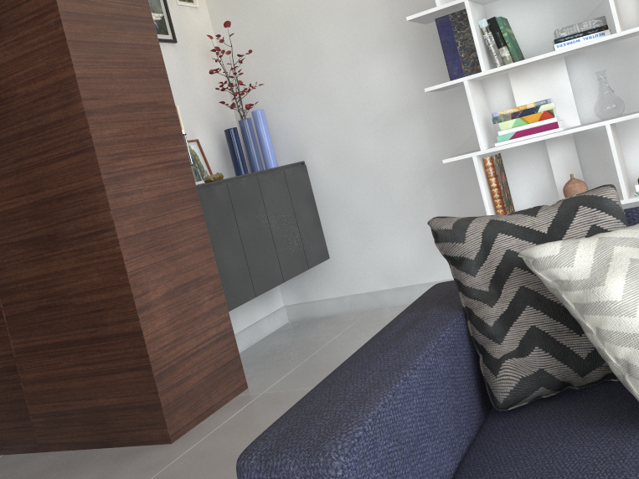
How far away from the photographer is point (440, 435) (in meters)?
1.29

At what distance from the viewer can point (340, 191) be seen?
13.8 ft

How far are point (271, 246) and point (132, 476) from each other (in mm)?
1455

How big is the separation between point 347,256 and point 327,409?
315 cm

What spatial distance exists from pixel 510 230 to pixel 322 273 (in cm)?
287

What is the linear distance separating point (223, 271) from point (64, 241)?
749 mm

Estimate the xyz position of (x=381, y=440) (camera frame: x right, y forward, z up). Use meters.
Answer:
(0.09, 1.09, -0.29)

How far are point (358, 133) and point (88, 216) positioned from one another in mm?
1772

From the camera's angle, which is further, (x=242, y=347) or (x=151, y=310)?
(x=242, y=347)

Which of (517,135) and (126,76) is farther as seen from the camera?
(517,135)

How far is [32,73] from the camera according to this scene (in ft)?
9.07

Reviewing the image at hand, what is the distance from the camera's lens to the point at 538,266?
140 cm

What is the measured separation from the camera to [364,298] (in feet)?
14.0

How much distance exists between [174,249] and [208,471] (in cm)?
94

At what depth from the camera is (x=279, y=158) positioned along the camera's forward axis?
4.33m

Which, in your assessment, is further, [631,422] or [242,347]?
[242,347]

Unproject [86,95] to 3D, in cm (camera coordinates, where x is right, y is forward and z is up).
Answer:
(-87, 271, 53)

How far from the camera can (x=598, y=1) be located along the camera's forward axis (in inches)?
135

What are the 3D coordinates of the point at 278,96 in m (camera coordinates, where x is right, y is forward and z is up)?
(-0.24, 4.25, 0.83)

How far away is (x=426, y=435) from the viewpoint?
4.06 ft

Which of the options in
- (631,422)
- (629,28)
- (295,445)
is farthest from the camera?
(629,28)

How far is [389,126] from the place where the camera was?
4.00 meters

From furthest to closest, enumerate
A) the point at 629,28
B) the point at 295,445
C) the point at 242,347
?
1. the point at 242,347
2. the point at 629,28
3. the point at 295,445
